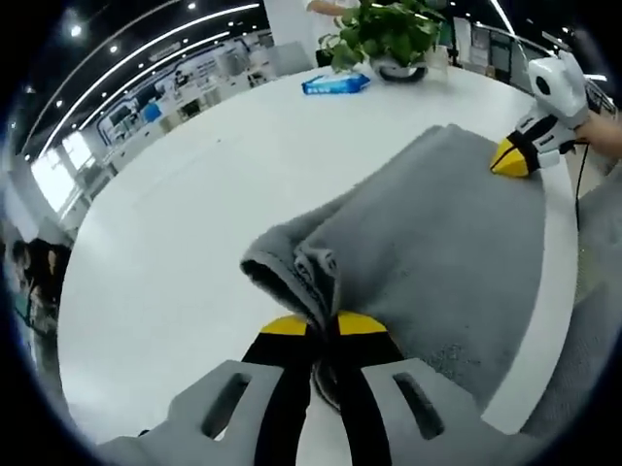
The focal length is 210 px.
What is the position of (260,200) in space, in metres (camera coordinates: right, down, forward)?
(-0.063, -0.028, 0.217)

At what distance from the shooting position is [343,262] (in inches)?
5.12

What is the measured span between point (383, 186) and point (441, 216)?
57 millimetres

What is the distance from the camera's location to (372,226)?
14.5cm

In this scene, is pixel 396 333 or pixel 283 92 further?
pixel 283 92

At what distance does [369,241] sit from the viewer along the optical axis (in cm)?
13.7

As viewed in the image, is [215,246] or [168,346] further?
[215,246]

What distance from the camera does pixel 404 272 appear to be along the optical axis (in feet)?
0.403

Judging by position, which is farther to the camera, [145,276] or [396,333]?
[145,276]

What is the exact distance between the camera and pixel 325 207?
17.4 centimetres

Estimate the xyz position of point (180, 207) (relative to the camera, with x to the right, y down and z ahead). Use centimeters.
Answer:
(-20.0, -2.8, 24.8)

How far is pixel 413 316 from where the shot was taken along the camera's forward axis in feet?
0.340

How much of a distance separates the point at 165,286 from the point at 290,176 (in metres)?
0.189

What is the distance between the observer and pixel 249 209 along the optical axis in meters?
0.211

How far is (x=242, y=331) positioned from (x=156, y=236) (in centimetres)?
20.1

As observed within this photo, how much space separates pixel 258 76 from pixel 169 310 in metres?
3.072

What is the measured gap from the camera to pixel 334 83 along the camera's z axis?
43.7 cm

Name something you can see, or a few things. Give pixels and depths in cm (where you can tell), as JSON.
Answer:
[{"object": "white round table", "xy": [194, 214], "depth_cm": 22.9}, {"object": "potted green plant", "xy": [389, 39]}, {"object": "grey towel", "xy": [437, 243], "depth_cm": 13.0}, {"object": "blue packet", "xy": [335, 84], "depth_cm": 43.8}]
